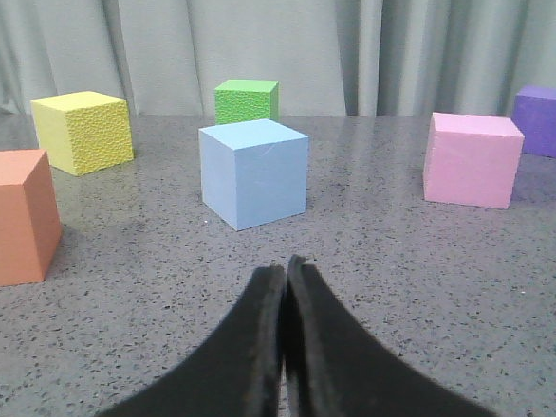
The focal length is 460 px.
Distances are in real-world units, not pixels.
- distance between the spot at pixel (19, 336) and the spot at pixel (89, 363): 4.3 centimetres
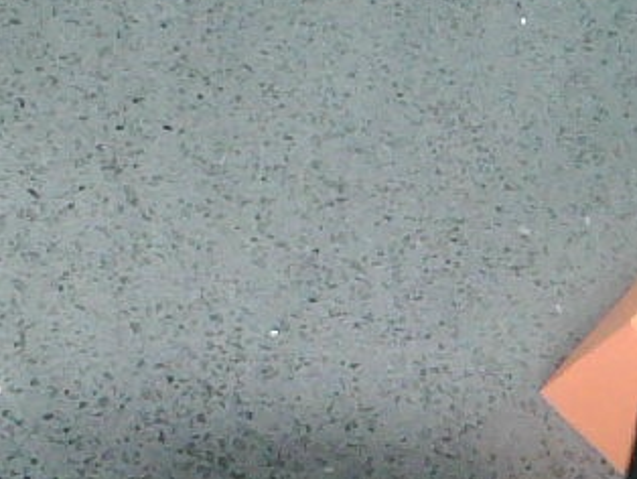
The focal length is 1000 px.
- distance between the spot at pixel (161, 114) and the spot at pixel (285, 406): 10.7 centimetres
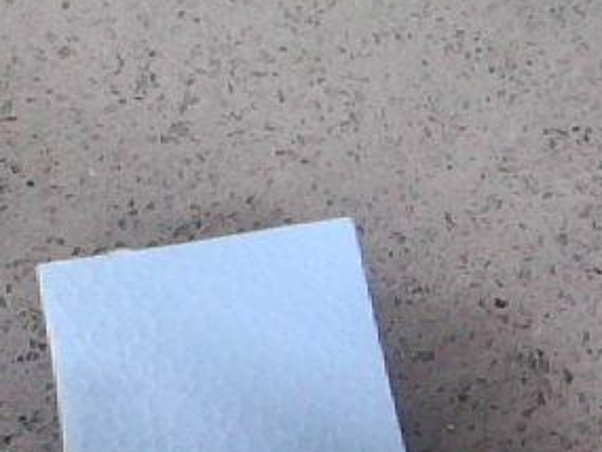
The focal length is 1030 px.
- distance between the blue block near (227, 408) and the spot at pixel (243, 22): 12.7 centimetres
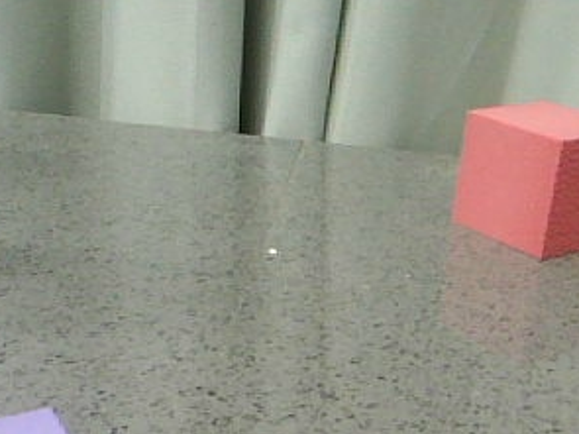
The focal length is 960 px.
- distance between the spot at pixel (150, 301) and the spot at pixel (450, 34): 32.4 centimetres
